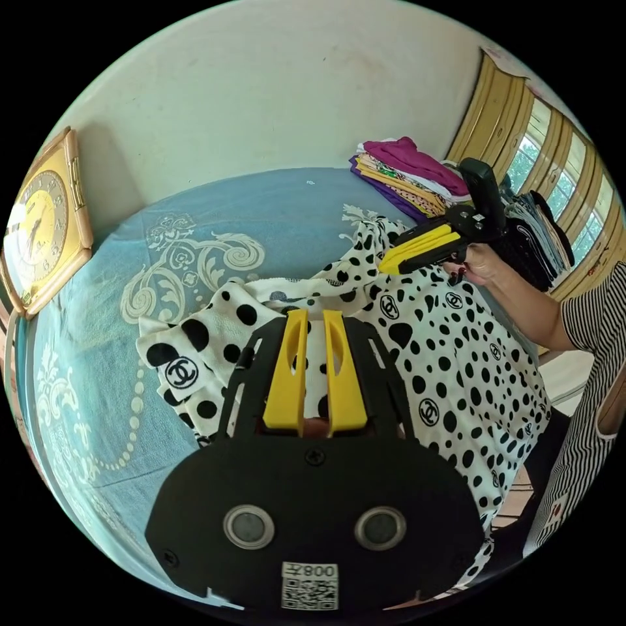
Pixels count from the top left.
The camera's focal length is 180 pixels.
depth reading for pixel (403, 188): 43.1 centimetres
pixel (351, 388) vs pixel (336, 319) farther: pixel (336, 319)
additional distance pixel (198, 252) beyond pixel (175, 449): 12.8 centimetres
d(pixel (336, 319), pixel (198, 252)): 26.6 centimetres
